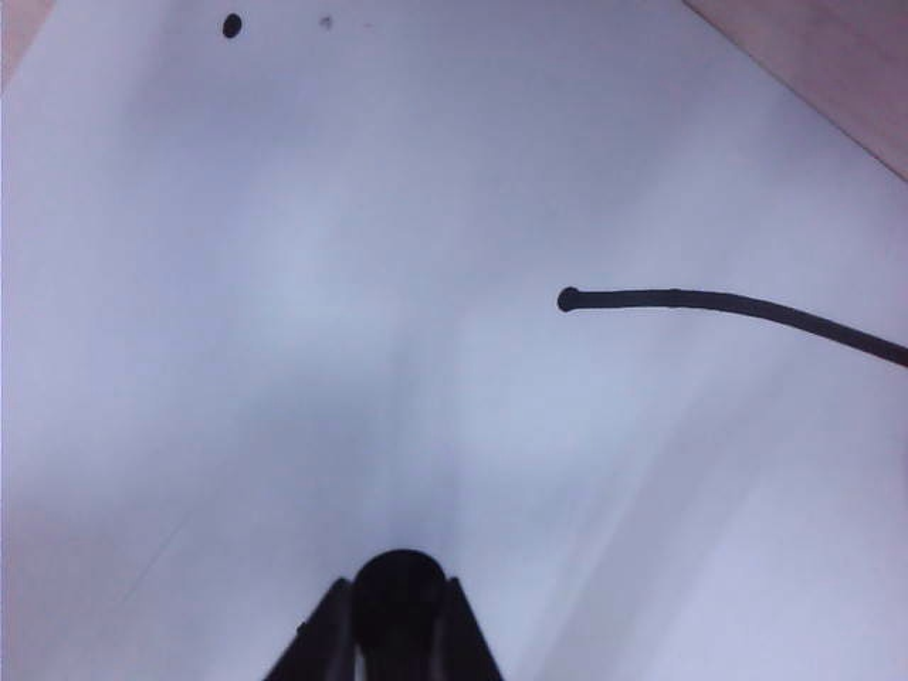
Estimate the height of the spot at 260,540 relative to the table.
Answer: 0.0 inches
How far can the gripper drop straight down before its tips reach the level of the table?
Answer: 2.6 inches
